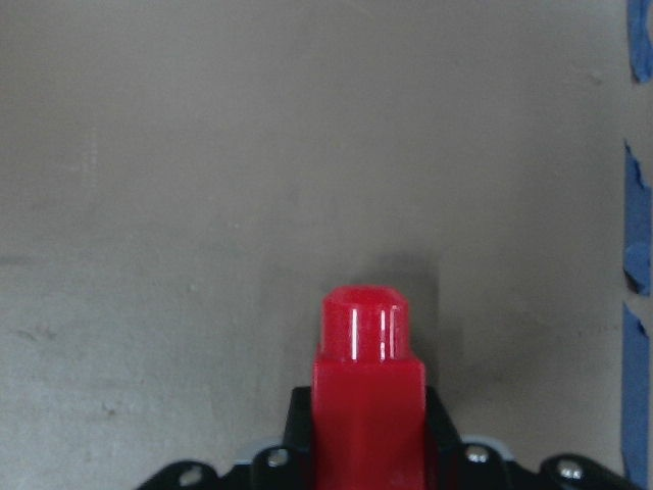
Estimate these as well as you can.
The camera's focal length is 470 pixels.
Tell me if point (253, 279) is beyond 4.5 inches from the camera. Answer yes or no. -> Yes.
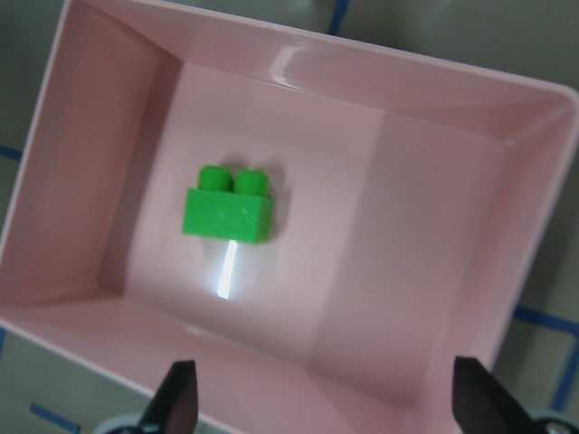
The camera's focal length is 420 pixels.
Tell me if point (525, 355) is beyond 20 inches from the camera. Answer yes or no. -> No.
